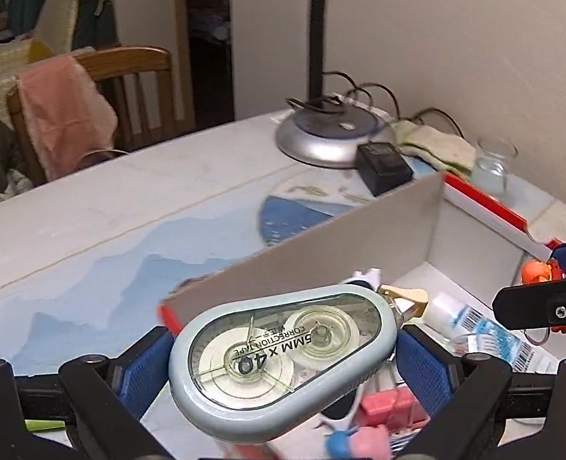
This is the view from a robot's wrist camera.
The small tube located at [459, 313] from the pale blue correction tape dispenser located at [283, 366], distance? Report lengths in m. Return JSON.
Answer: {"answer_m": 0.274}
I'd like the distance from the camera to the black adapter located at [382, 168]. Report lengths in m. Return JSON.
Answer: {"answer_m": 0.541}
Which has the larger depth value, the small tube located at [459, 313] or the pale blue correction tape dispenser located at [283, 366]? Return JSON.
Answer: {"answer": "small tube"}
How far does the desk lamp located at [325, 138] lie from the point of view of this shot? Report lengths in m. Return JSON.
Answer: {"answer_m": 0.620}
Tell me how far into the scene the point at [466, 444] sits, measured from the camera. Report lengths in m. Return JSON.
Answer: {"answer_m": 0.064}
What is the depth value of the point at [215, 428]? Report lengths in m. Return JSON.
Answer: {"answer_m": 0.118}
Depth to the point at [88, 424], please. Report lengths in m. Return JSON.
Answer: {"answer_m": 0.070}
what depth is the point at [331, 441] at
Report lengths in m. Return JSON.
Answer: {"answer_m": 0.281}
